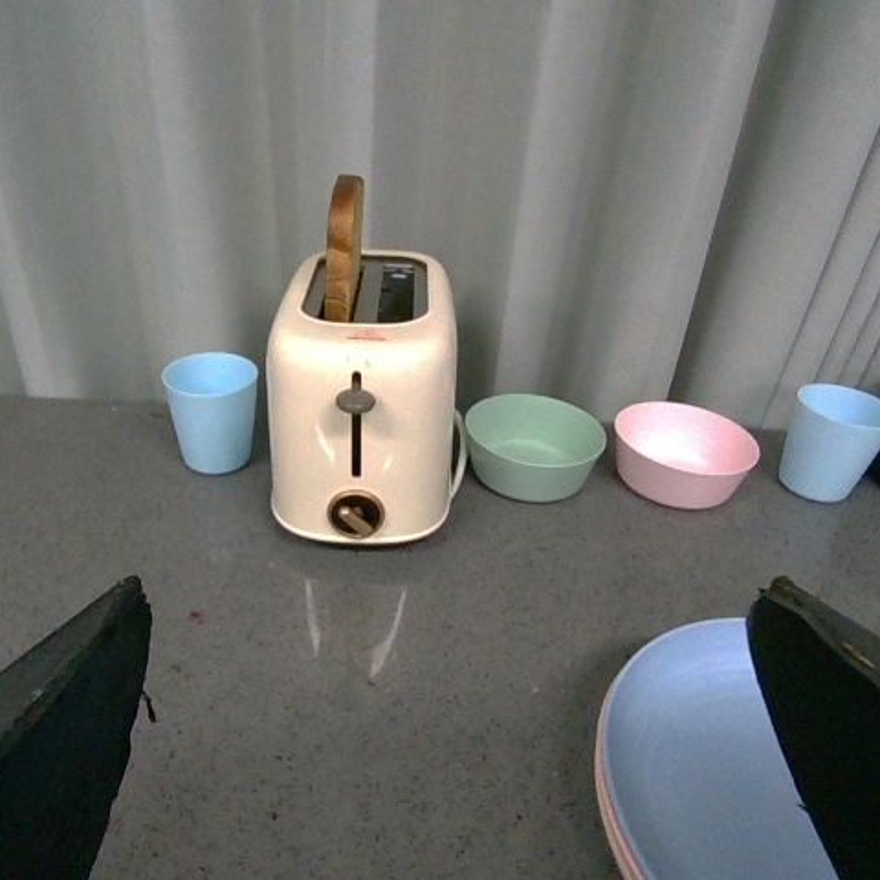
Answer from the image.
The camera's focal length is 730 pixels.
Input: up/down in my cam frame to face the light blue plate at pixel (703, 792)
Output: Direction: down.
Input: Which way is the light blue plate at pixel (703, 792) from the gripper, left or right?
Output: Going by the photo, right.
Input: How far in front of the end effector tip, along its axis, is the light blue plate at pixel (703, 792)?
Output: That'd be 162 mm.
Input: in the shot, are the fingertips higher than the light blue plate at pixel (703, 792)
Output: Yes.
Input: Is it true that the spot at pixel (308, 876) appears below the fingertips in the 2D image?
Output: Yes.
